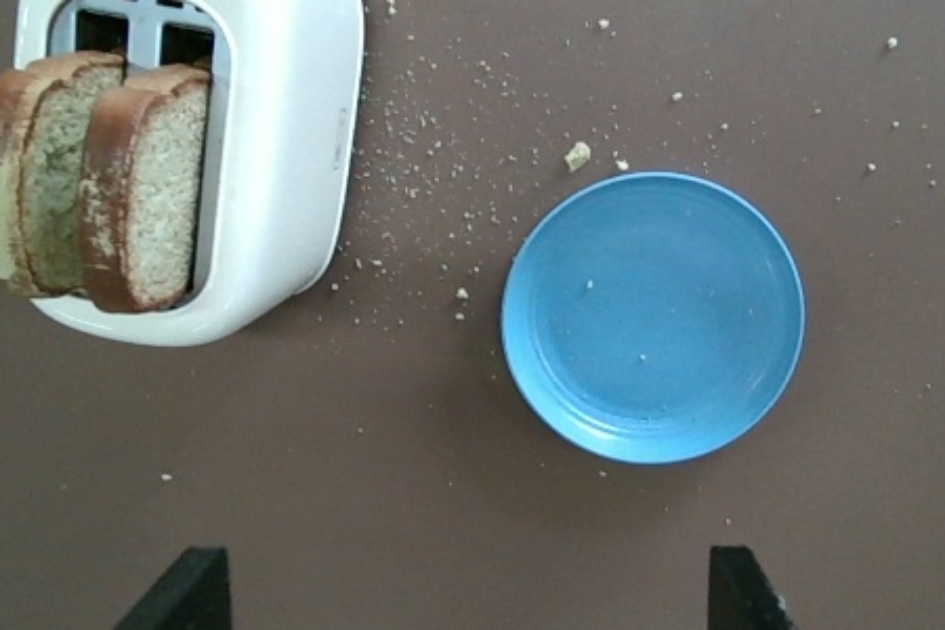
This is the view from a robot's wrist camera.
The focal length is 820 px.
Should the bread slice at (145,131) go left or right if it is to be horizontally centred in this photo?
right

Compared with the bread slice, is the blue plate at (654,309) farther from the camera or closer to it?
farther

Assuming the blue plate at (654,309) stays put, should the bread slice be carried down or up in the picture to reach it?
down

Toward which side of the image, left or right, must the blue plate at (654,309) move to be horizontally centred?
left

